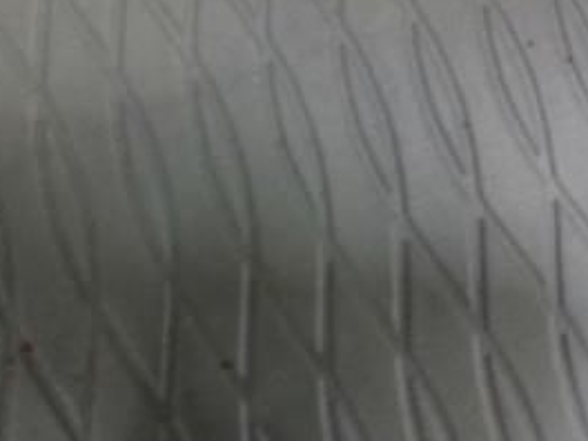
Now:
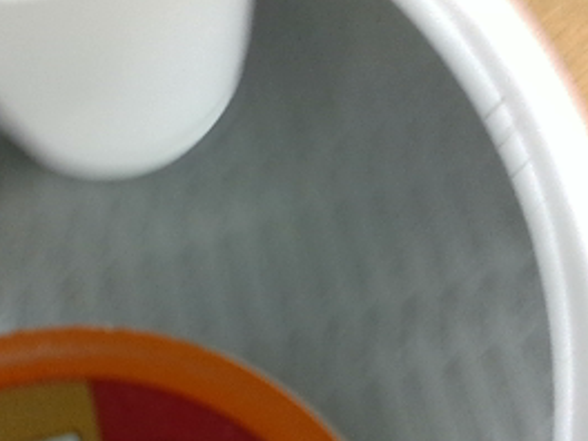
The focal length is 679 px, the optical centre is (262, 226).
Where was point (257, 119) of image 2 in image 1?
out of view
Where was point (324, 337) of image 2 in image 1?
[391, 275]
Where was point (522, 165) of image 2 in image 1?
out of view
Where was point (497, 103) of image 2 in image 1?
out of view
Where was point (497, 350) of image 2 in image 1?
out of view
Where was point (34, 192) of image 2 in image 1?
out of view
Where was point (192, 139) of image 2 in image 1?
out of view
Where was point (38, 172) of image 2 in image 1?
out of view
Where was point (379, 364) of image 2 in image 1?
[498, 326]
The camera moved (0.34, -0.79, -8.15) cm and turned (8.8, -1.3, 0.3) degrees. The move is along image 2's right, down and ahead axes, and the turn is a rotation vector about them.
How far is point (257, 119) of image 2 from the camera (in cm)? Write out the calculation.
Same point in image 1: out of view, so can't triangulate
Estimated depth ≈ 18.1 cm
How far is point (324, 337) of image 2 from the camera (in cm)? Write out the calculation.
Same point in image 1: (391, 275)
Lens distortion: small
Corrected for the turn = (391, 275) rotated by (-8.8, 1.3, -0.3) degrees = (411, 382)
Disparity in x = 411 - 324 = 87 px
Pixels from centre = 411 - 262 = 149 px
Depth = (focal length * move right - pixels from centre * move ahead) / disparity = (679 * 0.34 - 149 * (-8.15)) / 87 = (230.86 - (-1214.35)) / 87 = 1445.21 / 87 = 16.6 cm
